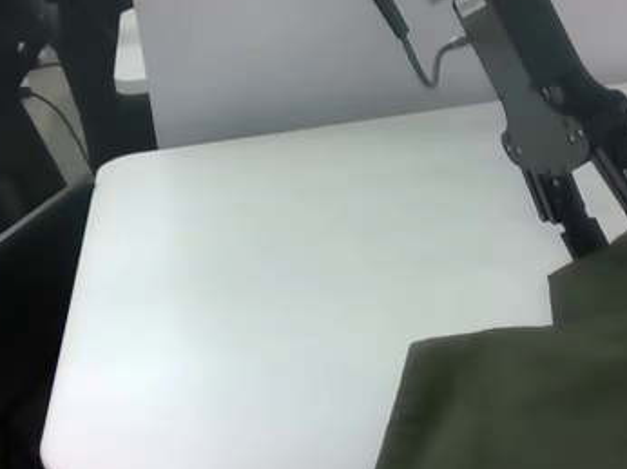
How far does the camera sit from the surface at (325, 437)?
467 mm

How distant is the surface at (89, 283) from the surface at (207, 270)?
68 mm

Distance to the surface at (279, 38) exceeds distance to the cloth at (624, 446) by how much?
382 mm

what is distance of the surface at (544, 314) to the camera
540 mm

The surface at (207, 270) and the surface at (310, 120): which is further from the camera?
The surface at (310, 120)

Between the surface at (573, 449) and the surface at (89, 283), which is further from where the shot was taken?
The surface at (89, 283)

